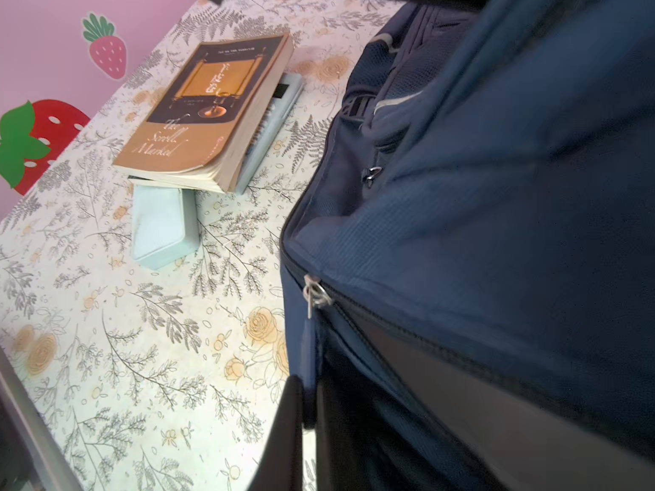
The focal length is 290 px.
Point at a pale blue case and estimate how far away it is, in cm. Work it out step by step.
Position in the image: (162, 229)
Endpoints: (132, 227), (198, 228)
Span in the image = sqrt((198 - 132)**2 + (228 - 227)**2) = 66 px
Actual span ~ 7.2 cm
Depth = focal length * actual span / span in the image = 290 * 7.2 / 66 = 31.6 cm
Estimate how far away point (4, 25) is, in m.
0.412
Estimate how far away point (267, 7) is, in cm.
47.0
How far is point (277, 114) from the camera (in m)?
0.337
